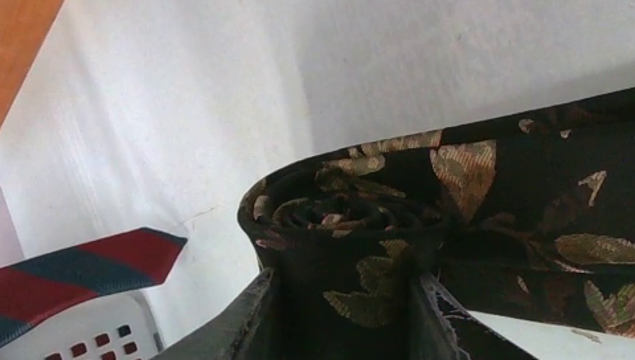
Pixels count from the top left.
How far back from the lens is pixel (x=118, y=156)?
About 0.331 m from the camera.

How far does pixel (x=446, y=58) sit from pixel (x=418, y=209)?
approx 0.041 m

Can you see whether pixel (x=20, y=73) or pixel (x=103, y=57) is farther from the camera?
pixel (x=20, y=73)

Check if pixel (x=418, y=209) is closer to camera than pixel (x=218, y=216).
Yes.

